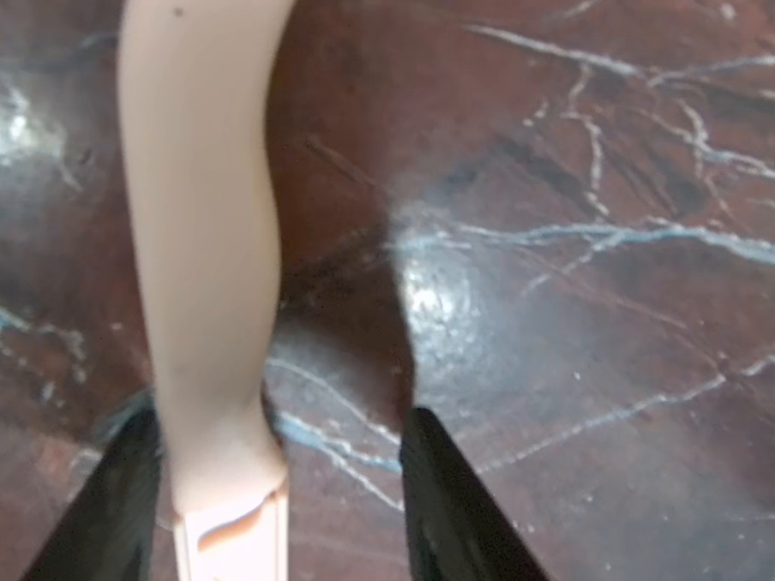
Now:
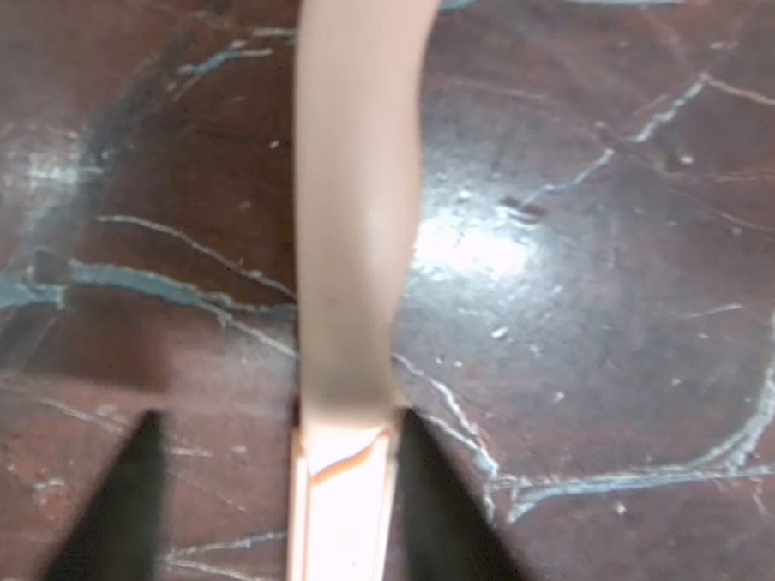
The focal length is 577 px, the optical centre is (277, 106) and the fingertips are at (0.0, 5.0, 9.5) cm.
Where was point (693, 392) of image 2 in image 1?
[716, 579]
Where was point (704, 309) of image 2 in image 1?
[750, 515]
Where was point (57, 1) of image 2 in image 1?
[290, 166]
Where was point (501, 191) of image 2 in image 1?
[622, 395]
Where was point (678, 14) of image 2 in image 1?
out of view
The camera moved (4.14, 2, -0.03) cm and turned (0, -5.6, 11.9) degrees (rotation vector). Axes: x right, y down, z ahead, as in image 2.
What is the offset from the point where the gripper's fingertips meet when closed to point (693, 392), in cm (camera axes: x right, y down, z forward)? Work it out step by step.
Same point in image 1: (716, 579)
Lens distortion: small
Corrected for the turn = (716, 579) rotated by (0, 5.6, -11.9) degrees = (913, 507)
Disparity in x = 913 - 693 = 220 px
Pixels from centre = 913 - 277 = 636 px
Depth = (focal length * move right - pixels from centre * move ahead) / disparity = (577 * 4.14 - 636 * (-0.03)) / 220 = (2388.78 - (-19.08)) / 220 = 2407.86 / 220 = 10.9 cm
Right of the camera: about 7.8 cm
Down from the camera: about 5.1 cm
Offset = (right, down, depth) - fingertips = (7.8, 5.1, 10.9) - (0.0, 5.0, 9.5) = (7.8, 0.1, 1.4) cm
Between the fingers? no
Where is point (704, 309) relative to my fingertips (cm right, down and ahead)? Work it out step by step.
Same point in image 1: (750, 515)
Lens distortion: small
Corrected for the turn = (750, 515) rotated by (0, 5.6, -11.9) degrees = (938, 433)
Disparity in x = 938 - 704 = 234 px
Pixels from centre = 938 - 277 = 661 px
Depth = (focal length * move right - pixels from centre * move ahead) / disparity = (577 * 4.14 - 661 * (-0.03)) / 234 = (2388.78 - (-19.83)) / 234 = 2408.61 / 234 = 10.3 cm
Right of the camera: about 7.6 cm
Down from the camera: about 3.4 cm
Offset = (right, down, depth) - fingertips = (7.6, 3.4, 10.3) - (0.0, 5.0, 9.5) = (7.6, -1.6, 0.8) cm
Between the fingers? no
